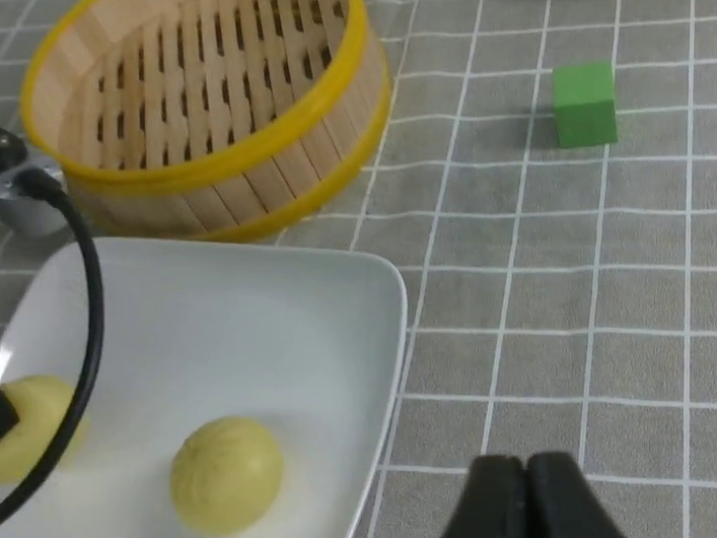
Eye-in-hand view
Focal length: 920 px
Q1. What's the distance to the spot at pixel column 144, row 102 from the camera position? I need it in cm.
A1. The spot at pixel column 144, row 102 sits about 64.6 cm away.

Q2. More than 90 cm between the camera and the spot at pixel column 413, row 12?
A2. no

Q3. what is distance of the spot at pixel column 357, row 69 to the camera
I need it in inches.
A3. The depth is 22.5 in.

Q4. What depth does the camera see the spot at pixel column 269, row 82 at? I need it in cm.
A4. Roughly 62.4 cm from the viewpoint.

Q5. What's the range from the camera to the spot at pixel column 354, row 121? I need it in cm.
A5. I'd estimate 57.5 cm.

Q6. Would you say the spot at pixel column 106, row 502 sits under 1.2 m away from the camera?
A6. yes

